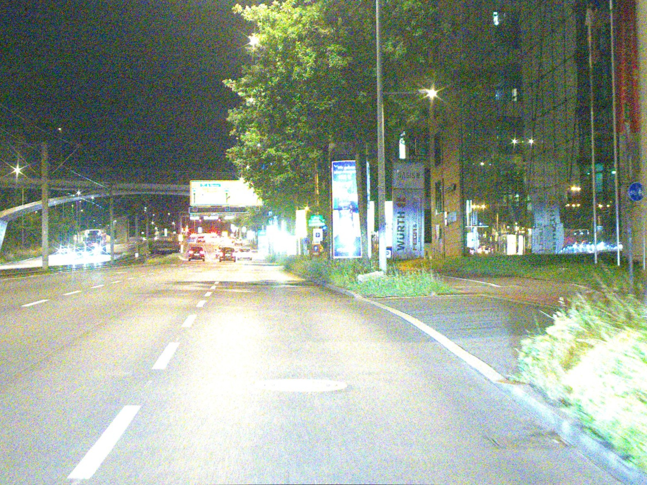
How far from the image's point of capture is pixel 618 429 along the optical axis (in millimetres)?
8292

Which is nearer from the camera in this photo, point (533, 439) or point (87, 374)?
point (533, 439)

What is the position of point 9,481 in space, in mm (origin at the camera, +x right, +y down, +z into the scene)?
(-1820, 1374, 8017)

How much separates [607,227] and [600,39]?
5549 millimetres

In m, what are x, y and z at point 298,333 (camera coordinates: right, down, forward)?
(-0.34, 1.21, 18.47)

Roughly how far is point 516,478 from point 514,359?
6.55m

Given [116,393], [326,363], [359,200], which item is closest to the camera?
[116,393]

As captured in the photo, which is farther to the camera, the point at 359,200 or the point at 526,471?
the point at 359,200

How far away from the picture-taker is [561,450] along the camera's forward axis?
934 cm

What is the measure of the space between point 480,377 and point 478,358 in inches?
50.1

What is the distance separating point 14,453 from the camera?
8.94m

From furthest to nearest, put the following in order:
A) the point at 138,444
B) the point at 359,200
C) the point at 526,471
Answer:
the point at 359,200 > the point at 138,444 > the point at 526,471

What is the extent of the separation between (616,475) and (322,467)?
177cm

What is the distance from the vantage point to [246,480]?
26.8ft

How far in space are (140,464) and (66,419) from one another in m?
1.99

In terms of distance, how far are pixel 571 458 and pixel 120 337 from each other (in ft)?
32.4

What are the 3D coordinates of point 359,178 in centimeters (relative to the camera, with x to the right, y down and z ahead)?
(126, -225, 4904)

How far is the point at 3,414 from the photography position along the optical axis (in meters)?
10.6

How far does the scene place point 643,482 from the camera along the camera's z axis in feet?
25.5

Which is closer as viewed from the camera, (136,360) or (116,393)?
(116,393)

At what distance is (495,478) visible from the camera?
8251mm

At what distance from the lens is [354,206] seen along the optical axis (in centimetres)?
4906

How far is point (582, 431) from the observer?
9533 mm
